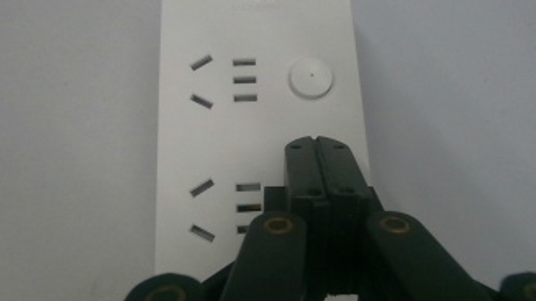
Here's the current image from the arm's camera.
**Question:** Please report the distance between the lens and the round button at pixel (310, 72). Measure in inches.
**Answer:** 4.6 in

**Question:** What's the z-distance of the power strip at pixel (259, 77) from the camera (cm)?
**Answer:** 11.7 cm

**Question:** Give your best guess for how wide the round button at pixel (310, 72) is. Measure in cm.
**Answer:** 1.3 cm

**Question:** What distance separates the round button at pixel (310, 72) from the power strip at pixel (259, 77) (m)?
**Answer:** 0.017 m

